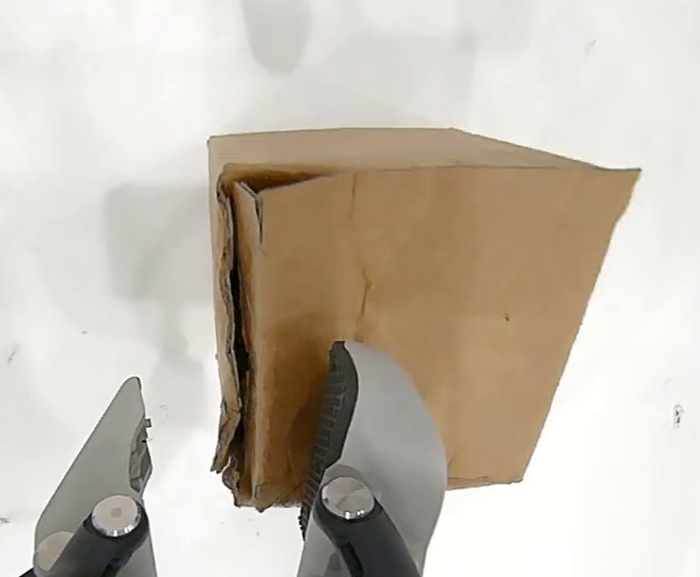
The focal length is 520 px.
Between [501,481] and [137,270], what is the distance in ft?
0.45

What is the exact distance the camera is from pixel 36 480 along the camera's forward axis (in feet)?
0.62

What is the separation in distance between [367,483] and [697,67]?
0.667 ft

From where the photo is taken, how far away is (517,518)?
0.835 feet

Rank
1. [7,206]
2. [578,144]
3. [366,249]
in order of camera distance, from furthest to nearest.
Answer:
[578,144] → [7,206] → [366,249]

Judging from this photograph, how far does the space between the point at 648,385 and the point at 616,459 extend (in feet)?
0.13

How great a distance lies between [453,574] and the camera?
0.26 meters

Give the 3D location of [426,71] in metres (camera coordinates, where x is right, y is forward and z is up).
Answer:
(0.022, 0.189, 0.069)

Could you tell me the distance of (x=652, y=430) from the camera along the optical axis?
256 millimetres

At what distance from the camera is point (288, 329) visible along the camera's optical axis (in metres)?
0.11

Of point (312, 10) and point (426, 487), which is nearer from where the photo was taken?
point (426, 487)

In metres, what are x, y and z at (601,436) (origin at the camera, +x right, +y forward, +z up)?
(0.111, 0.250, -0.068)

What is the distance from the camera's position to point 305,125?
0.18m

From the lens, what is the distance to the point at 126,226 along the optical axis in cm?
17.6

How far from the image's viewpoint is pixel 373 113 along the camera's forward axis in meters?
0.19

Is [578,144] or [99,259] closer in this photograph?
[99,259]

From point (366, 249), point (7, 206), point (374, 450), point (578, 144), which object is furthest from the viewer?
point (578, 144)

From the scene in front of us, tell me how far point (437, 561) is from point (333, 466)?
20.3 cm

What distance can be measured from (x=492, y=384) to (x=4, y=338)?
6.61 inches

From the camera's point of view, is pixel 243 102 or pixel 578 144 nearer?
pixel 243 102

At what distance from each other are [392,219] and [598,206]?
0.140 feet

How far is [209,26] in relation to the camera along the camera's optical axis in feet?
0.55

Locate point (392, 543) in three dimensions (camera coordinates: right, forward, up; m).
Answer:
(0.006, 0.072, -0.037)
